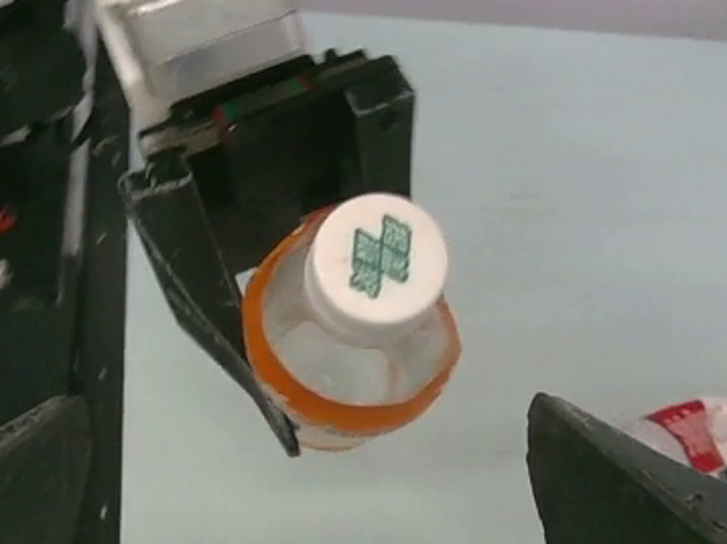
Input: If you measured straight from the white cap at (376, 256) to the bottle at (350, 327) with a ruler, what would you get? Tell me briefly.
Output: Roughly 0.7 in.
Input: Set the gripper width for the white cap at (376, 256): how wide is it? Tell me briefly.
Output: roughly 1.2 in
